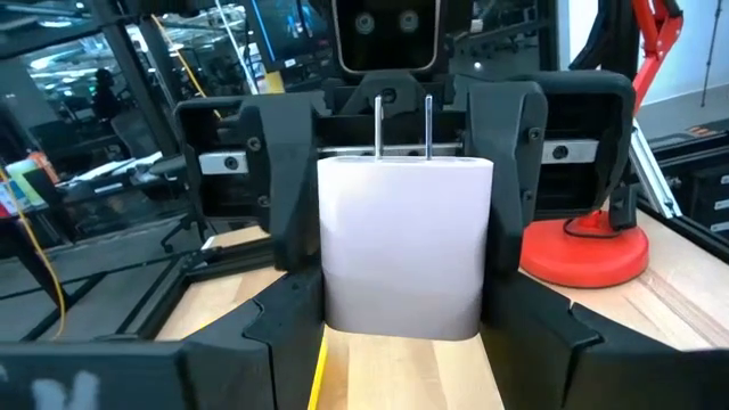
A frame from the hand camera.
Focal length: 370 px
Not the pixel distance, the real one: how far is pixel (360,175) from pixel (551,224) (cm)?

45.9 centimeters

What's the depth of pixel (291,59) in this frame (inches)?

32.5 inches

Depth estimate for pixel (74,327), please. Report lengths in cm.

220.1 centimeters

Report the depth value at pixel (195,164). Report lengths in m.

0.164 meters

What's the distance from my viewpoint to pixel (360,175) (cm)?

8.8 centimeters

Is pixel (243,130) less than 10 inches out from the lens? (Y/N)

Y

